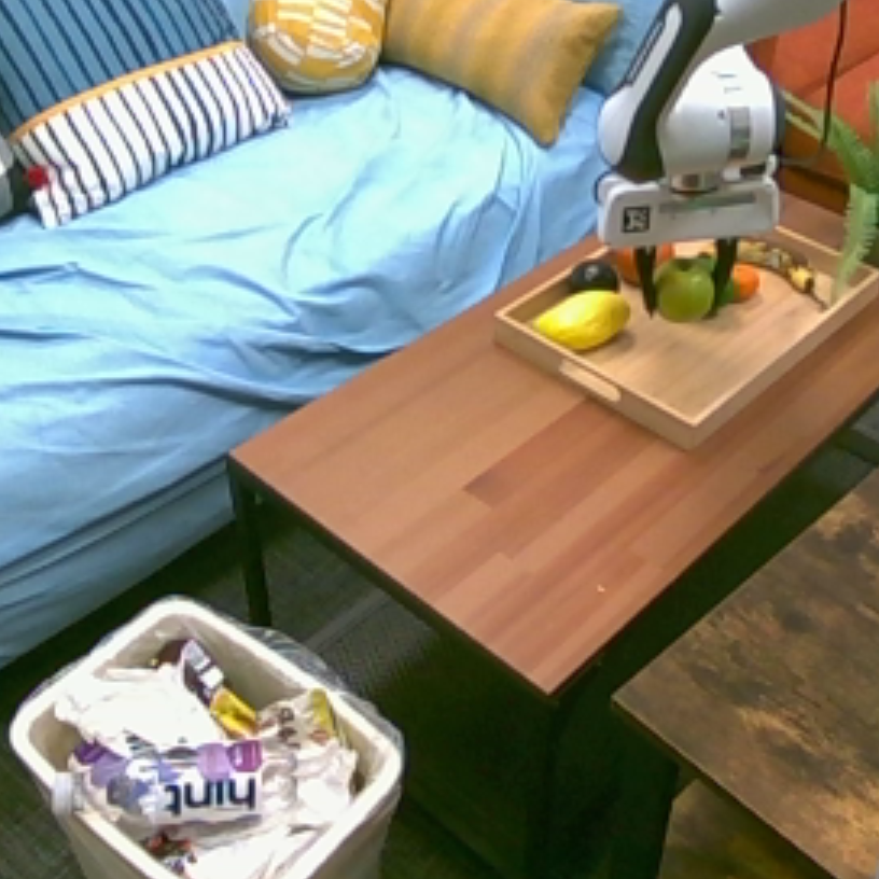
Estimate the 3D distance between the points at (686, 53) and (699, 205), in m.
0.313
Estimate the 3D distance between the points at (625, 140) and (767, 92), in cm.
14.5
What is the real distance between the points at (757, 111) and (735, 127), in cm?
2.7
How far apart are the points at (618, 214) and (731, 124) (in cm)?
20.3
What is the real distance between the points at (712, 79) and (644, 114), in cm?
9.8
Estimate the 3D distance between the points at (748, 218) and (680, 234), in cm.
7.6
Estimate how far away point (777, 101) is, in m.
1.216
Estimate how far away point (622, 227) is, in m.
1.382
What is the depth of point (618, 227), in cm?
138.2
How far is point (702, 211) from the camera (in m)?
1.387
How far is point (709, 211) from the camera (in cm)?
138.8
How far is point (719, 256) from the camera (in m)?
1.430
